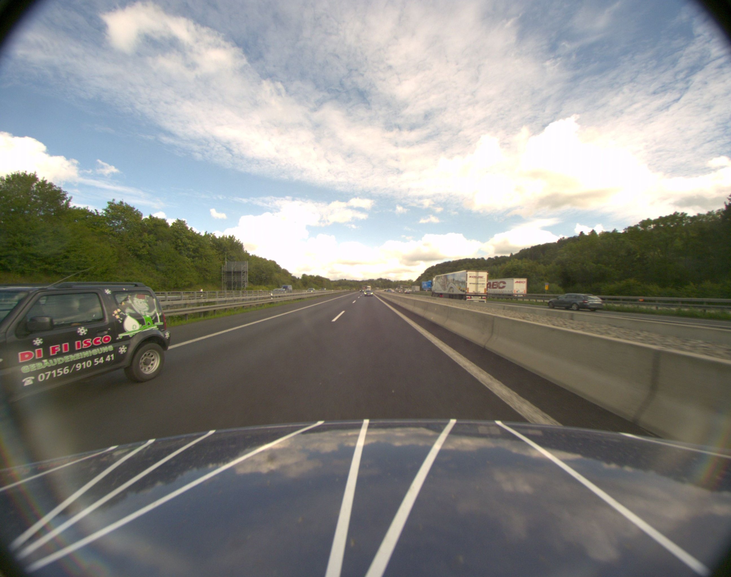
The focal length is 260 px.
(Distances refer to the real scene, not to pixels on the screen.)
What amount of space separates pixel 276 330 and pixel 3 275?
30.9 meters

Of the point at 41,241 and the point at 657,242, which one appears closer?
the point at 41,241

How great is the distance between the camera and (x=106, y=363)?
3812 mm

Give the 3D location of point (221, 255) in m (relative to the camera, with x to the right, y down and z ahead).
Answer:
(-33.73, -8.37, 59.68)

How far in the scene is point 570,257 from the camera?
71535 mm

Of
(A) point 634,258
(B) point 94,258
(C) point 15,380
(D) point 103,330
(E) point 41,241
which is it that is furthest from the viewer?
(A) point 634,258

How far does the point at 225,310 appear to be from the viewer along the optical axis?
60.0 feet

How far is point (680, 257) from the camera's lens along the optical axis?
60855 mm

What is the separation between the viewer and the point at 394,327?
10.9 metres

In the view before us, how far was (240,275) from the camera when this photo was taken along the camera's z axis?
5655 cm

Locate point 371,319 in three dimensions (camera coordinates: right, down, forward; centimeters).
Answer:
(26, 151, 1375)

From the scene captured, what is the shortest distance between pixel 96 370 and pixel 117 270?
40635 mm

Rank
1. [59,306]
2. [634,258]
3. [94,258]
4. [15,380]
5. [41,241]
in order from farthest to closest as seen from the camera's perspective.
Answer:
[634,258] > [94,258] > [41,241] > [59,306] > [15,380]

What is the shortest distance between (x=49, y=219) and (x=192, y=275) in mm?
19984

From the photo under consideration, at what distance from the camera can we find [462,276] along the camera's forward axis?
103 ft

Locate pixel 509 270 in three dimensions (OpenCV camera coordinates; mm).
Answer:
(36632, -5288, 65928)

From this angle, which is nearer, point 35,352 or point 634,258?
point 35,352

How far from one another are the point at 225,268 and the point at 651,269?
97.1 meters

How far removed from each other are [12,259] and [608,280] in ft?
320

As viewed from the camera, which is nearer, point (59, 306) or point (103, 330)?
point (59, 306)

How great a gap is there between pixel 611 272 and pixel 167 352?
270 feet

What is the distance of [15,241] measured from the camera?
22994mm

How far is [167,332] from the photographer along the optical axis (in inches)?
196
